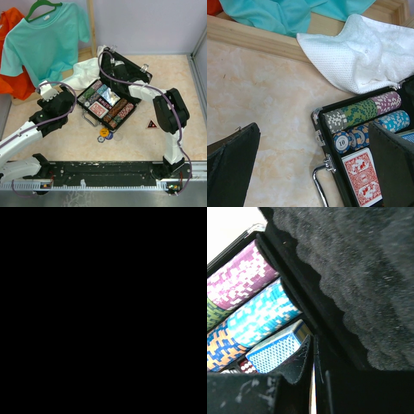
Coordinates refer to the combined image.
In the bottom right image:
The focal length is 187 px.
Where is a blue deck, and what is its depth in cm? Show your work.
Pixel: (275, 351)
Edges: (253, 366), (307, 327)
Apparent size = sqrt((307 - 253)**2 + (366 - 327)**2) = 67 px
Physical size ~ 6.2 cm
Distance = focal length * physical size / apparent size = 187 * 6.2 / 67 = 17.3 cm
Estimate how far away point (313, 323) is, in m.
0.16
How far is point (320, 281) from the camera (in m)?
0.15
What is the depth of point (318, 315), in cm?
16.5
